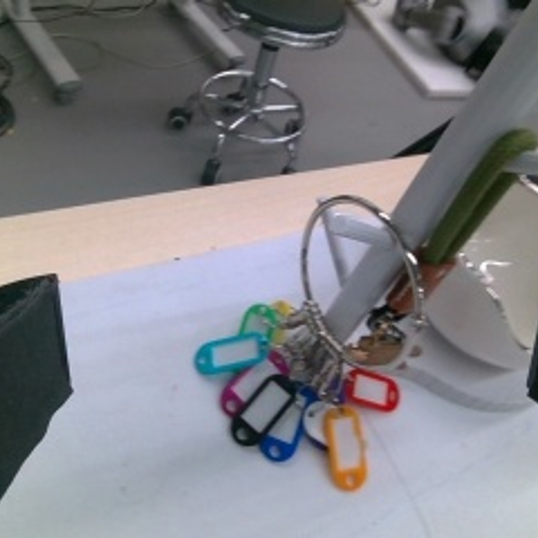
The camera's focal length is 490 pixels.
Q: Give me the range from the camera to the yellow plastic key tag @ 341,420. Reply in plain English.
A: About 28.9 centimeters from the camera.
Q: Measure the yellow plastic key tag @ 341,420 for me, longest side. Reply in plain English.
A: Around 4.8 centimeters, longest side.
